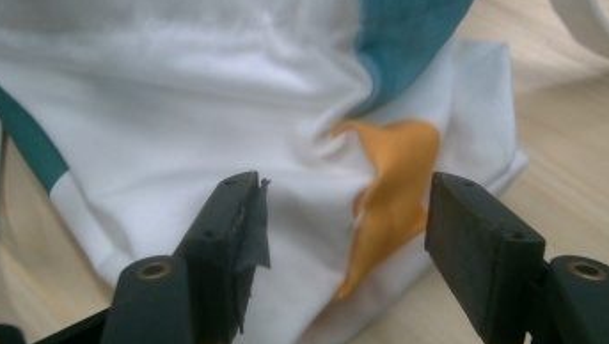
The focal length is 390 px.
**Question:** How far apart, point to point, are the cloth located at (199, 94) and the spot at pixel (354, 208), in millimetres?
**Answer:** They're about 59 millimetres apart.

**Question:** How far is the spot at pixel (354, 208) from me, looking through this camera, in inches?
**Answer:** About 4.6 inches.

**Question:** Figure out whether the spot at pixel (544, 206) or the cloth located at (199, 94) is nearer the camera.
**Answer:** The cloth located at (199, 94) is the nearer one.

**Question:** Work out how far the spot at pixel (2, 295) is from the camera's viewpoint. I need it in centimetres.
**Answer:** Around 15.3 centimetres.

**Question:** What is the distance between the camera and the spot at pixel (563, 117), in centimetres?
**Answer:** 19.1 centimetres.

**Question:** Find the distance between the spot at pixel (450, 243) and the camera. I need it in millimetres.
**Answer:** Around 83 millimetres.

